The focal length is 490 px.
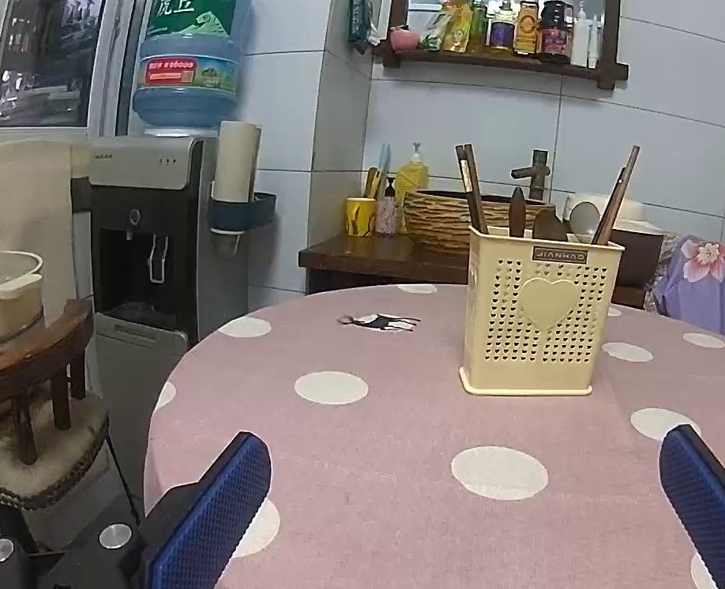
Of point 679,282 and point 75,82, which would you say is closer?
point 679,282

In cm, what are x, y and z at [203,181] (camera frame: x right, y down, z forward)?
(-34.1, -23.2, 96.3)

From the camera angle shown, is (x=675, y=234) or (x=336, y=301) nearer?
(x=336, y=301)

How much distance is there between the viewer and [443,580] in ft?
0.745

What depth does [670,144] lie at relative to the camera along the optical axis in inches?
47.67

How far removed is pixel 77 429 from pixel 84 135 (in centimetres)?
79.8

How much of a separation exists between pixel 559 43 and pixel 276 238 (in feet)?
3.062

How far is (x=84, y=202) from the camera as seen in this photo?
1.007m

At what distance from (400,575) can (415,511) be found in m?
0.059

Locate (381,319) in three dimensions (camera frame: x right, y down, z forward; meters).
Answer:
(0.025, 0.034, 0.661)

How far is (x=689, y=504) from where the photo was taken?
79 mm

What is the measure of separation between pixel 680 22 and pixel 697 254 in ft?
2.745

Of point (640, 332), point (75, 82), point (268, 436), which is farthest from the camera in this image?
point (75, 82)

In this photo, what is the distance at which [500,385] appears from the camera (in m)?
0.447

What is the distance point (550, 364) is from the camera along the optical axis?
43.7 centimetres

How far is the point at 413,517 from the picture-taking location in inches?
11.04

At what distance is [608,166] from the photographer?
4.227ft
